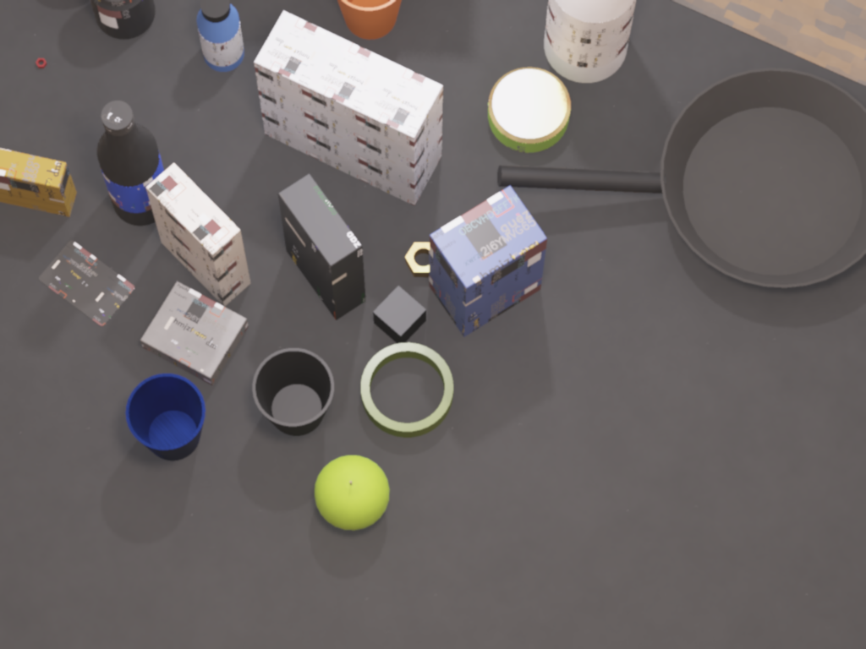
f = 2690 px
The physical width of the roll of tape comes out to 0.09 m.
